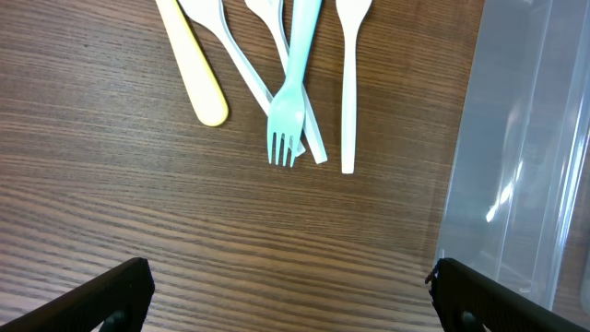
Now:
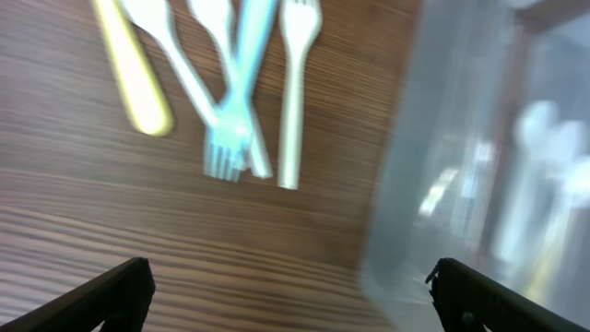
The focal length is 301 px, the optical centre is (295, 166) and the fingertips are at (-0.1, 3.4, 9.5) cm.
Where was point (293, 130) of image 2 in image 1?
[350, 114]
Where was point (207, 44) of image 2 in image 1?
[260, 32]
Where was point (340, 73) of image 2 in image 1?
[398, 49]
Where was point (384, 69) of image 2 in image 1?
[448, 40]
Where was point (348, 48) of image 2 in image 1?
[405, 21]
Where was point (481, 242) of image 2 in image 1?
[583, 230]
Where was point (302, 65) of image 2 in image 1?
[356, 44]
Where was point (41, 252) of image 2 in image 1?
[121, 238]
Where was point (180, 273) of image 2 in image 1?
[242, 259]
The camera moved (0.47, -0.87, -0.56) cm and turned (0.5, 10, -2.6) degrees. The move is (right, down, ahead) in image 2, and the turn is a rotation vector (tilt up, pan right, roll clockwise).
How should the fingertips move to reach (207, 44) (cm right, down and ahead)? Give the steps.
In image 1: (260, 32)
Lens distortion: small
Without the rotation = (260, 32) rotated by (-0.5, -10, 2.6) degrees = (212, 28)
Parallax in y = 28 − 44 = -16 px
Pixels from centre = 28 − 166 = -138 px
Depth = (focal length × move down − pixels from centre × move ahead) / parallax = (301 × (-0.87) − (-138) × (-0.56)) / (-16) = (-261.87 − 77.28) / (-16) = -339.15 / (-16) = 21.2 cm
Right of the camera = (x − centre x) × depth / focal length = (207 − 295) × 21.2 / 301 = -6.2 cm
Down from the camera = (y − centre y) × depth / focal length = (44 − 166) × 21.2 / 301 = -8.6 cm
Offset = (right, down, depth) − fingertips = (-6.2, -8.6, 21.2) − (-0.1, 3.4, 9.5) = (-6.1, -12.0, 11.7) cm
Between the fingers? no
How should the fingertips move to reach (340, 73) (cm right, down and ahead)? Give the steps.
In image 1: (398, 49)
Lens distortion: small
Without the rotation = (398, 49) rotated by (-0.5, -10, 2.6) degrees = (347, 60)
Parallax in y = 60 − 73 = -13 px
Pixels from centre = 60 − 166 = -106 px
Depth = (focal length × move down − pixels from centre × move ahead) / parallax = (301 × (-0.87) − (-106) × (-0.56)) / (-13) = (-261.87 − 59.36) / (-13) = -321.23 / (-13) = 24.7 cm
Right of the camera = (x − centre x) × depth / focal length = (340 − 295) × 24.7 / 301 = 3.7 cm
Down from the camera = (y − centre y) × depth / focal length = (73 − 166) × 24.7 / 301 = -7.6 cm
Offset = (right, down, depth) − fingertips = (3.7, -7.6, 24.7) − (-0.1, 3.4, 9.5) = (3.8, -11.0, 15.2) cm
Between the fingers? no
